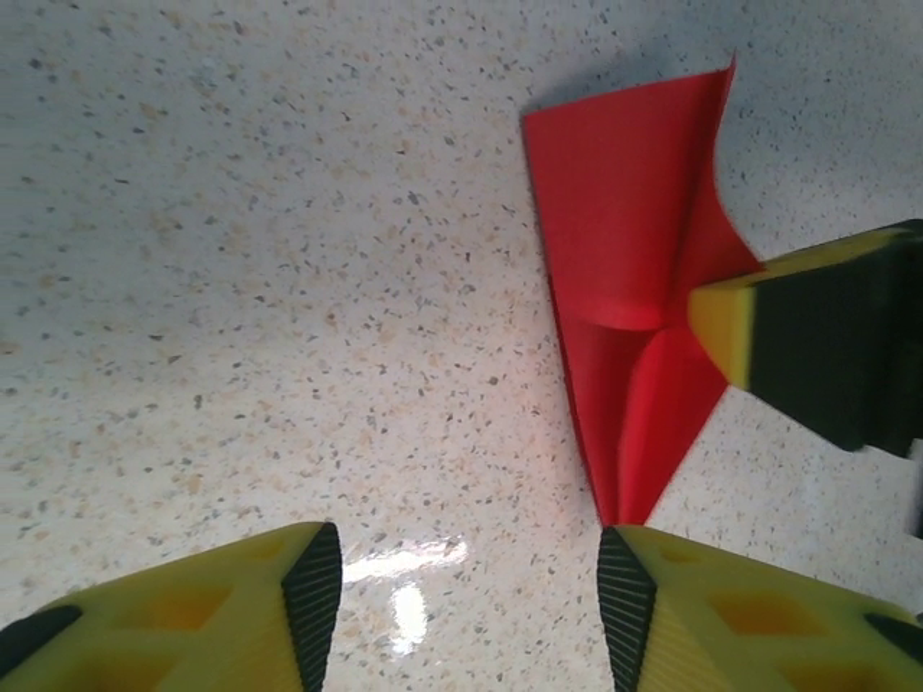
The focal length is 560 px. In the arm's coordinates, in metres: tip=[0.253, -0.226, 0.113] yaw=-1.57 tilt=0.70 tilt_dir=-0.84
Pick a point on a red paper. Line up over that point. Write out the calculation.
Red paper: pixel (639, 231)
Where the gripper would land: (300, 442)
Gap right in the image ≈ 0.129 m
Gap up in the image ≈ 0.077 m
Image right, in the arm's axes = (cos(yaw), sin(yaw)) = (cos(-1.57), sin(-1.57)) = (0.001, -1.000)
Image up, in the arm's axes = (-sin(yaw), cos(yaw)) = (1.000, 0.001)
Move = gap right × image right + gap up × image up = 0.129 × (0.001, -1.000) + 0.077 × (1.000, 0.001) = (0.077, -0.129) m
Goal = tip + move = (0.253, -0.226) + (0.077, -0.129) = (0.330, -0.355) m
Length of the move = √(0.077² + (-0.129)²) = 0.150 m
Lined up before moving (within 0.02 m)? 0.150 ≥ 0.02, so no
